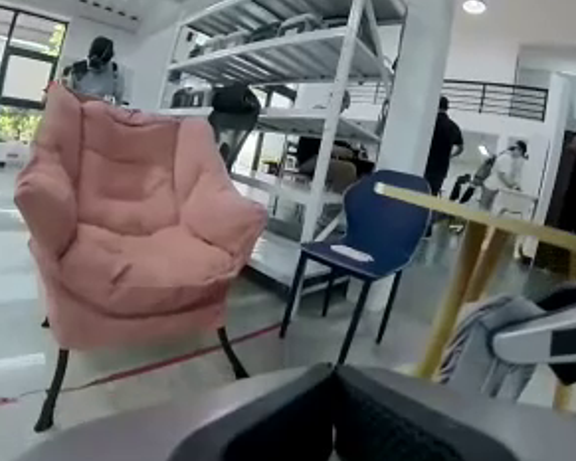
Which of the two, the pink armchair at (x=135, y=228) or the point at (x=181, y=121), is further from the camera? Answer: point at (x=181, y=121)
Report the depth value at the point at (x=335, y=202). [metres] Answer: 1.603
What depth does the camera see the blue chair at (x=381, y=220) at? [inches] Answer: 55.7
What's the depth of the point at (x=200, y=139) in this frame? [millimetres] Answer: 1182
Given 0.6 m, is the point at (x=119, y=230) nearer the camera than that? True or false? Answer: False
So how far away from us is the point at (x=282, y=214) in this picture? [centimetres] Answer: 274.9
